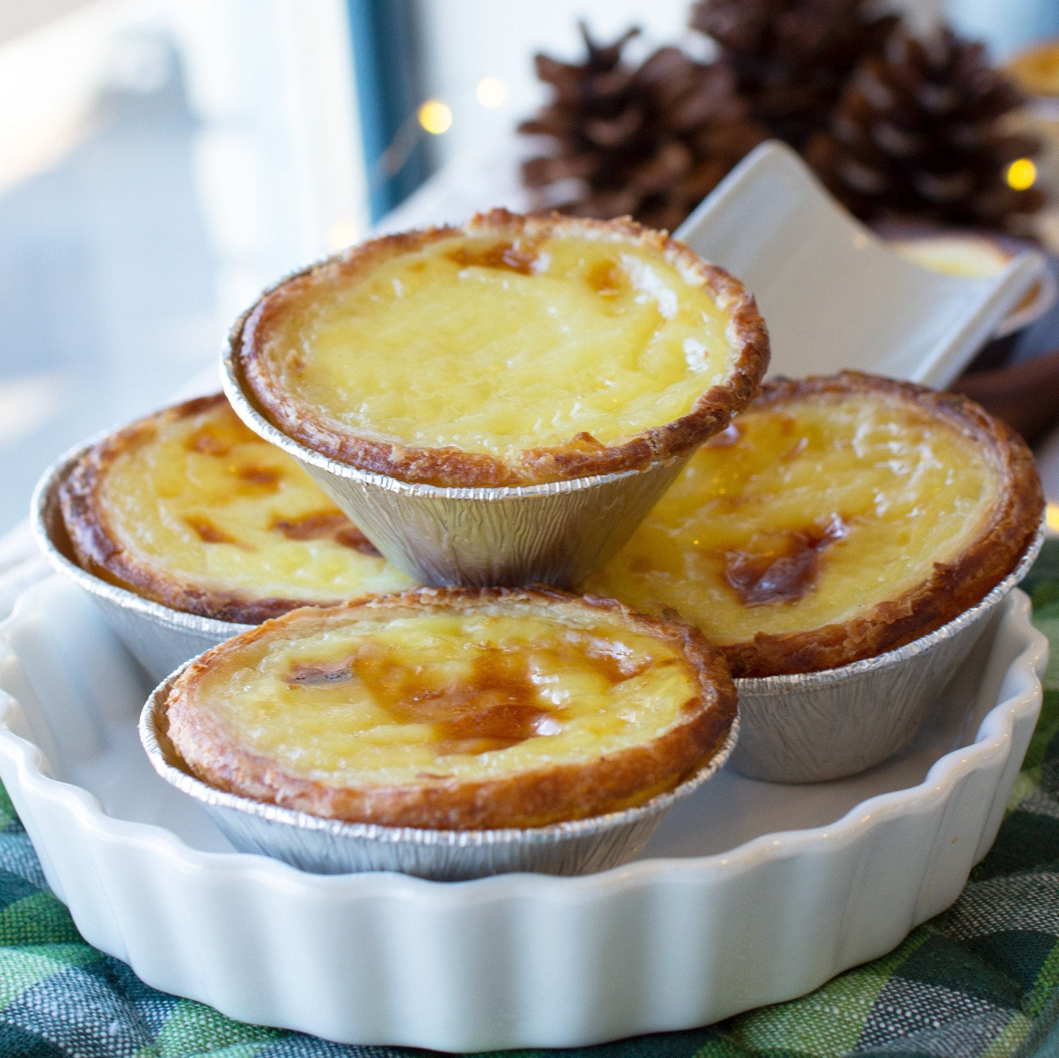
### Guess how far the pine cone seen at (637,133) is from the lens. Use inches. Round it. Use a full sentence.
The picture puts the pine cone seen at (637,133) at a depth of 21 in.

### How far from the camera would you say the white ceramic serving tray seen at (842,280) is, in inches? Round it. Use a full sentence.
By my estimate, the white ceramic serving tray seen at (842,280) is 17 in from the camera.

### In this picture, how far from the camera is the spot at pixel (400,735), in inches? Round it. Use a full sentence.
The spot at pixel (400,735) sits 10 in from the camera.

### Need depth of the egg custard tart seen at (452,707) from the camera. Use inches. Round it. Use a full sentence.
By my estimate, the egg custard tart seen at (452,707) is 11 in from the camera.

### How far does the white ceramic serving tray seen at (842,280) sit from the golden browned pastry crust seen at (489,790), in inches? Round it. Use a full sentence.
The actual distance between the golden browned pastry crust seen at (489,790) and the white ceramic serving tray seen at (842,280) is close to 8 in.

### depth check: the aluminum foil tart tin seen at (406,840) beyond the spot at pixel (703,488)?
Nope

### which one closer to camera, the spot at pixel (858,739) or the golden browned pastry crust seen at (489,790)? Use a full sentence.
The nearer to the camera, of the spot at pixel (858,739) and the golden browned pastry crust seen at (489,790), is the golden browned pastry crust seen at (489,790).

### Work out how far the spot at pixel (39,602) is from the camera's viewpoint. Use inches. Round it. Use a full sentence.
Looking through the camera, the spot at pixel (39,602) is about 13 in away.

